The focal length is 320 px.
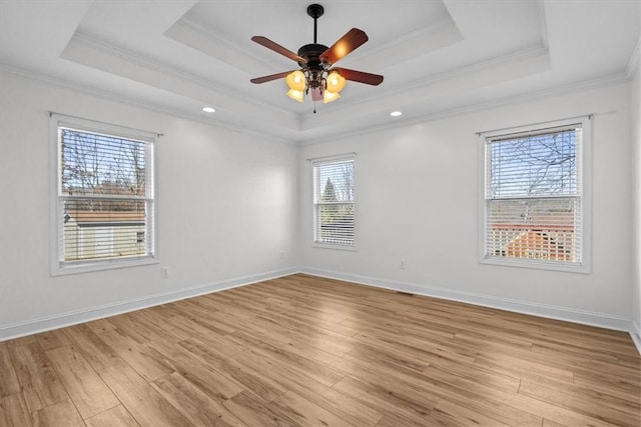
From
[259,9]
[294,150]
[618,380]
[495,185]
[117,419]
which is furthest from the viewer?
[294,150]

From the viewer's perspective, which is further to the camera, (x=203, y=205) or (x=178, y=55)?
(x=203, y=205)

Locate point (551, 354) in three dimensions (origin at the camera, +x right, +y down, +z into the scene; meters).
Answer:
(1.89, 1.16, 2.58)

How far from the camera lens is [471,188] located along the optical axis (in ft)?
13.2

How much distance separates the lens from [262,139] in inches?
211

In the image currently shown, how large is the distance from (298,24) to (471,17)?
1.52 m

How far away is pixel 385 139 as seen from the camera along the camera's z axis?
4.81m

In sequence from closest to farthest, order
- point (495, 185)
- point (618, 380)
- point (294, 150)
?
1. point (618, 380)
2. point (495, 185)
3. point (294, 150)

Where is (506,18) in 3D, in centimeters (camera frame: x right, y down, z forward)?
(159, -167, 269)

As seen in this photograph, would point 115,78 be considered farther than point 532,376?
Yes

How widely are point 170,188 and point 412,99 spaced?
3.31 meters

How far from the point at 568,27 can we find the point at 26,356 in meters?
4.98

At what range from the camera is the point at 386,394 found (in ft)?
6.61

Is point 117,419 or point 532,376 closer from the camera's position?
point 117,419

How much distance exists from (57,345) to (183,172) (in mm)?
2336

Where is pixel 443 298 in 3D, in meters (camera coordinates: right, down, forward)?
(1.64, 1.14, 4.22)

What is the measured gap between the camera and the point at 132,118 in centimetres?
379

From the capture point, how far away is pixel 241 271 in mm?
5023

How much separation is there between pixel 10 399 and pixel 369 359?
7.85ft

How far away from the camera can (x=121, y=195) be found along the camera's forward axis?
374 cm

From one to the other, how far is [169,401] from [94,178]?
2.73 meters

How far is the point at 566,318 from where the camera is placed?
3385mm

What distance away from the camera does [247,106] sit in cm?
441
